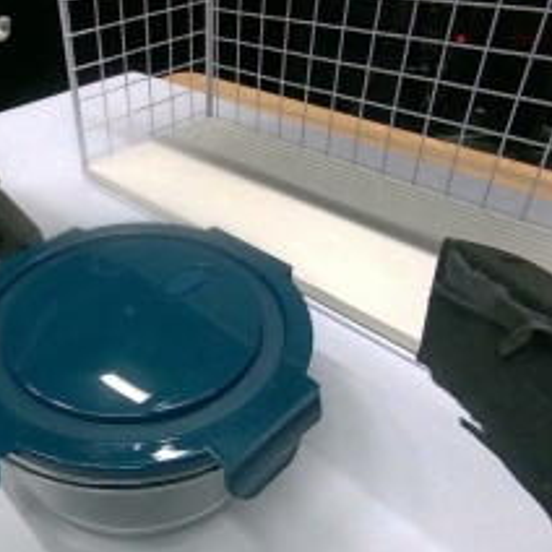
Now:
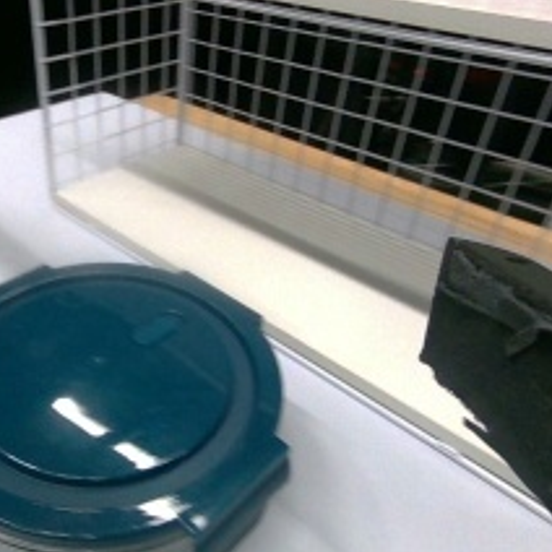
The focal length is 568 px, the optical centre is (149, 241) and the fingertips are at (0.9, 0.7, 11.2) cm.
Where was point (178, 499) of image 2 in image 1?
[209, 433]
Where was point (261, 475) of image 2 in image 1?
[292, 410]
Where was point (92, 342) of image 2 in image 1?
[122, 294]
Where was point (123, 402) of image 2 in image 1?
[153, 347]
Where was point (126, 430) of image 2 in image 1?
[156, 373]
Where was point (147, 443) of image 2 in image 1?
[177, 384]
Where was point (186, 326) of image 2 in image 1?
[215, 277]
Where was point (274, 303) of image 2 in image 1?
[306, 260]
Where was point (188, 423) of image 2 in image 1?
[218, 365]
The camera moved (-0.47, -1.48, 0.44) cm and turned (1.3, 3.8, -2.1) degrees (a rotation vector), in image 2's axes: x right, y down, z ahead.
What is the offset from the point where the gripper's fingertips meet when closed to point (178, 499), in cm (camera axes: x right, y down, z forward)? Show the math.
Match in image 1: (209, 433)
Lens distortion: small
With the camera's turn undone = (209, 433) rotated by (-1.3, -3.8, 2.1) degrees = (164, 448)
Shift in y = 448 - 499 = -51 px
Pixels from centre = 448 - 241 = 207 px
Depth = (focal length · move down - pixels from centre · move ahead) / shift = (568 · (-1.48) - 207 · 0.44) / (-51) = (-840.64 - 91.08) / (-51) = -931.72 / (-51) = 18.3 cm
Right of the camera = (x - centre x) · depth / focal length = (178 - 149) · 18.3 / 568 = 0.9 cm
Down from the camera = (y - centre y) · depth / focal length = (499 - 241) · 18.3 / 568 = 8.3 cm
Offset = (right, down, depth) - fingertips = (0.9, 8.3, 18.3) - (0.9, 0.7, 11.2) = (0.0, 7.6, 7.1) cm
Would closing now pinch that exact spot? no
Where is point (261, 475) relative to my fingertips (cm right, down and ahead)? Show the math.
Match in image 1: (292, 410)
Lens distortion: small
With the camera's turn undone = (292, 410) rotated by (-1.3, -3.8, 2.1) degrees = (247, 426)
Shift in y = 426 - 475 = -49 px
Pixels from centre = 426 - 241 = 185 px
Depth = (focal length · move down - pixels from centre · move ahead) / shift = (568 · (-1.48) - 185 · 0.44) / (-49) = (-840.64 - 81.4) / (-49) = -922.04 / (-49) = 18.8 cm
Right of the camera = (x - centre x) · depth / focal length = (261 - 149) · 18.8 / 568 = 3.7 cm
Down from the camera = (y - centre y) · depth / focal length = (475 - 241) · 18.8 / 568 = 7.7 cm
Offset = (right, down, depth) - fingertips = (3.7, 7.7, 18.8) - (0.9, 0.7, 11.2) = (2.8, 7.0, 7.6) cm
Would closing now pinch that exact spot? no
